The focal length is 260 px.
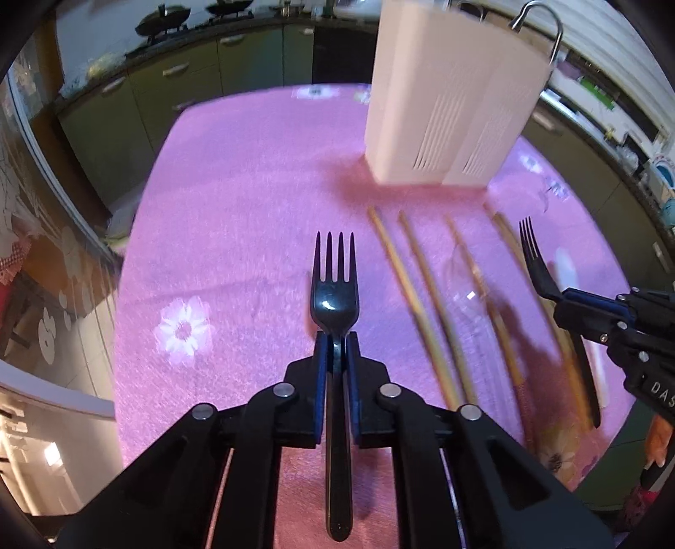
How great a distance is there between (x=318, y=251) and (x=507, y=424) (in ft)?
0.543

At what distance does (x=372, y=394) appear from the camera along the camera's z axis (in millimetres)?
79

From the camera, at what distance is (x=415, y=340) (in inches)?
5.79

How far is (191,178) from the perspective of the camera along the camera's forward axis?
0.207m

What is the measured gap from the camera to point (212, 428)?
59 mm

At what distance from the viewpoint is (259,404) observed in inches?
2.77

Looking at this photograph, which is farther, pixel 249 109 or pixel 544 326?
pixel 249 109

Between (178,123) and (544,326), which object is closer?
(544,326)

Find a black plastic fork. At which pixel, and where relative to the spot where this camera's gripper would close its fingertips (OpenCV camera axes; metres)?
[336,292], offset (0.001, -0.027, 0.009)

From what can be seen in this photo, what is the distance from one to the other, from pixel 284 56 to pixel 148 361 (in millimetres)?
1675

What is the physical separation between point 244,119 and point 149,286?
23.6 cm

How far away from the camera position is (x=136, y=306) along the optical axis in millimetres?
141

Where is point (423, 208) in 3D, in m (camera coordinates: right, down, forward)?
(0.074, -0.057, 0.204)

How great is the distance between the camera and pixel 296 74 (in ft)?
3.757

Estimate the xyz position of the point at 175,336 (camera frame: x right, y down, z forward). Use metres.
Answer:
(-0.098, 0.036, 0.135)

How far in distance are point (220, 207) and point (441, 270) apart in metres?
0.174

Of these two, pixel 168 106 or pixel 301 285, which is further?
pixel 168 106

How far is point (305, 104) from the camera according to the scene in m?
0.296
